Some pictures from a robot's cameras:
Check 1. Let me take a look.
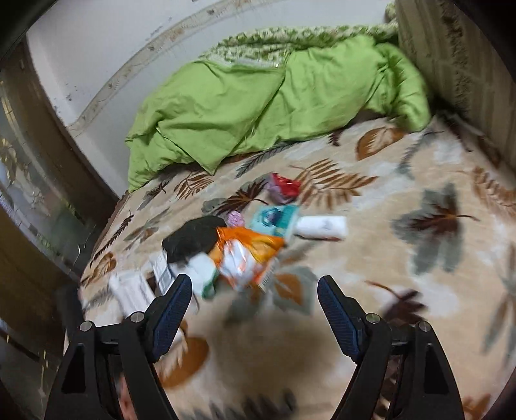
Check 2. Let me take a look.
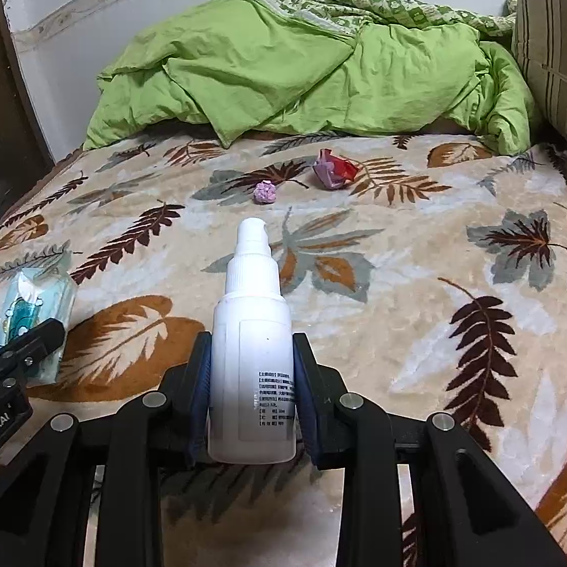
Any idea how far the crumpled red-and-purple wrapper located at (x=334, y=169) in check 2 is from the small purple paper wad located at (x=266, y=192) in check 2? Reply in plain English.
Straight-line distance, the crumpled red-and-purple wrapper located at (x=334, y=169) in check 2 to the small purple paper wad located at (x=266, y=192) in check 2: 0.088 metres.
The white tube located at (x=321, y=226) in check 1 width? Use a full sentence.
The real width of the white tube located at (x=321, y=226) in check 1 is roughly 0.031 metres.
